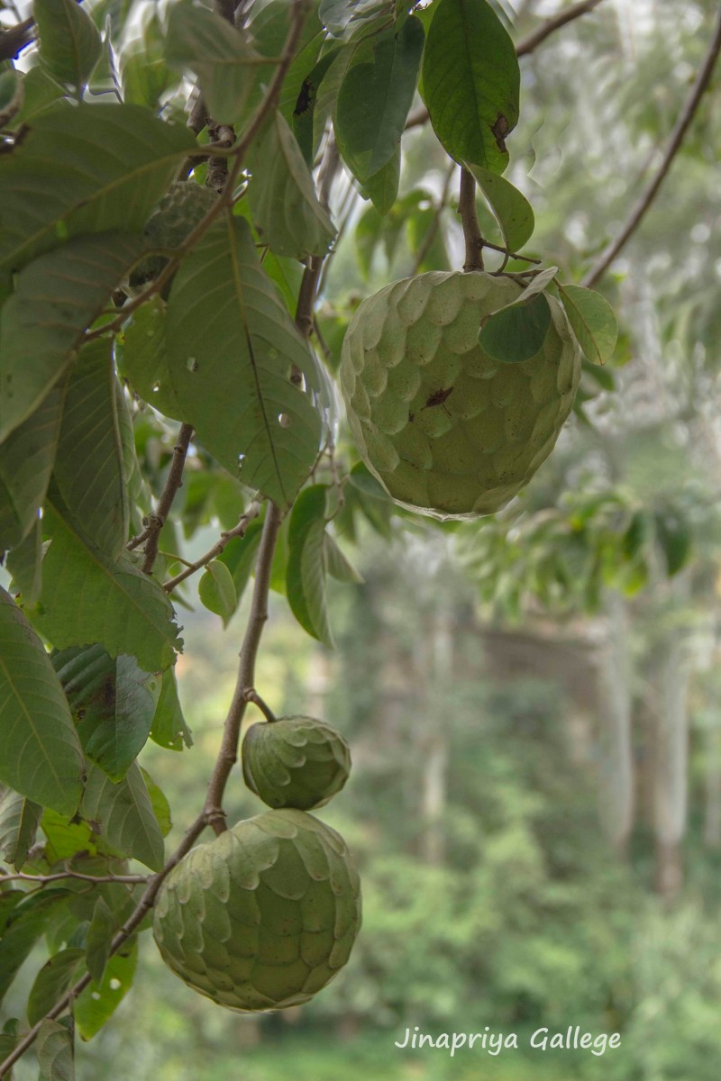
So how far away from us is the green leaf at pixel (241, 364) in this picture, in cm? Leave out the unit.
63.4
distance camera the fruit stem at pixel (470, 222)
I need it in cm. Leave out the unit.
72.2
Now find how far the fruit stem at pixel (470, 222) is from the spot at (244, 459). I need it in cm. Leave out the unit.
17.6
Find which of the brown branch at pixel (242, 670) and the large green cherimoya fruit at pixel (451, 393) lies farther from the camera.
brown branch
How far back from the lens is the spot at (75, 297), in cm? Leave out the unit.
55.9
